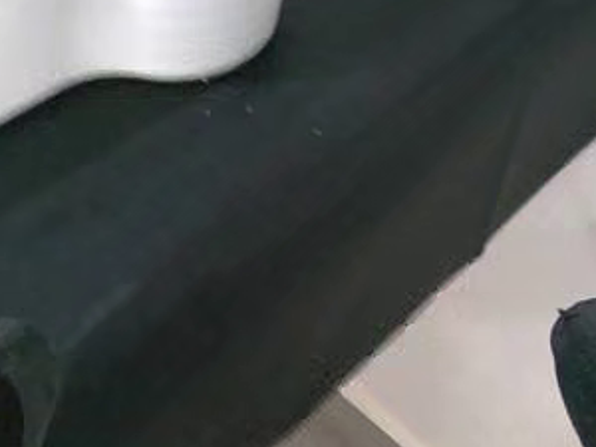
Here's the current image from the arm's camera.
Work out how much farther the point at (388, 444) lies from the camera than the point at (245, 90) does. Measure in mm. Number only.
725
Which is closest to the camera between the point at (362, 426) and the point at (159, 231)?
point at (159, 231)
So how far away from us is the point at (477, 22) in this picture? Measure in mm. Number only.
249
